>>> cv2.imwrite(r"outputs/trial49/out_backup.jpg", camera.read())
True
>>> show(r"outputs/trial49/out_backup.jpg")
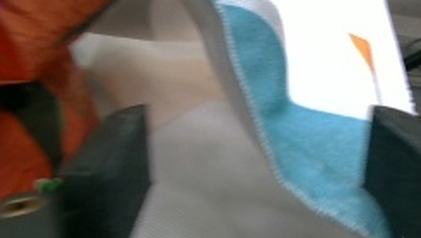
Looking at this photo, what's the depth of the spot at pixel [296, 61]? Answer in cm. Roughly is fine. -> around 28cm
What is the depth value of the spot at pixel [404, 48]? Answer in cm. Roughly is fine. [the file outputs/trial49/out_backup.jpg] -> around 150cm
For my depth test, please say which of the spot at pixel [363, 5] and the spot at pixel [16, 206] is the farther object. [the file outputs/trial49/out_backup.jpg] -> the spot at pixel [363, 5]
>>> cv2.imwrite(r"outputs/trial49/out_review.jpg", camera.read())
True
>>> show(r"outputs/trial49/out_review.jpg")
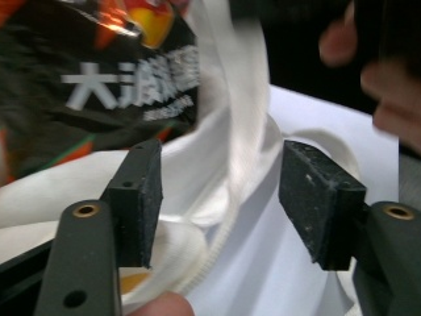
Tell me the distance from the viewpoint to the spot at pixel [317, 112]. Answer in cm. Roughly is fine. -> around 34cm
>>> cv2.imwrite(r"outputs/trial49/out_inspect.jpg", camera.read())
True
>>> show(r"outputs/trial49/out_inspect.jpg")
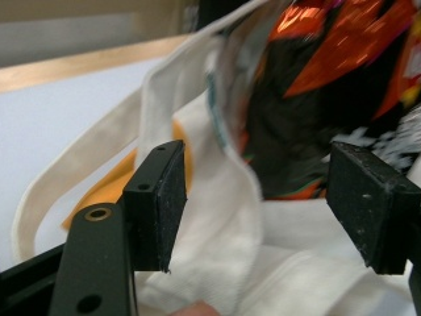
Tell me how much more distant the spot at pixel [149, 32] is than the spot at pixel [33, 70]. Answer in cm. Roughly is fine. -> around 164cm
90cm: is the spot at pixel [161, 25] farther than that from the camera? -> yes
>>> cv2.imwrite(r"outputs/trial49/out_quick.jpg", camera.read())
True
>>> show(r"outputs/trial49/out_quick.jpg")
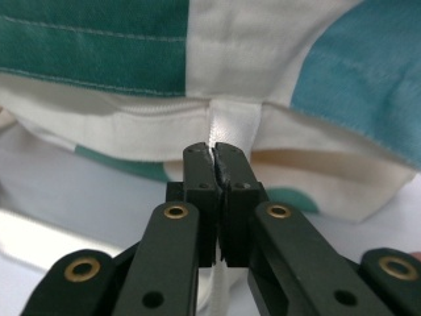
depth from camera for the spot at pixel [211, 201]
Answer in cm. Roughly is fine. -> around 8cm
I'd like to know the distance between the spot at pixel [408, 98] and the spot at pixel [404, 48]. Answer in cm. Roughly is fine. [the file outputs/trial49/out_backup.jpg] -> around 144cm
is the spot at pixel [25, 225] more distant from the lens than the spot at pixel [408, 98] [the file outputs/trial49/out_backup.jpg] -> no
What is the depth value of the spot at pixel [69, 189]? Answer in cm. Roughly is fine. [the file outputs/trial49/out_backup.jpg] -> around 8cm
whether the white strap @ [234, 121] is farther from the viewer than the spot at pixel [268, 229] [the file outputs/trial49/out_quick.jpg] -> yes
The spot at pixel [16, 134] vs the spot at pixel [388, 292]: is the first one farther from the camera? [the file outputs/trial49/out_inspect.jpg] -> yes
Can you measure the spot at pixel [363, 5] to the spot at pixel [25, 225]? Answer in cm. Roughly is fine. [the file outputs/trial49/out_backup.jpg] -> around 35cm
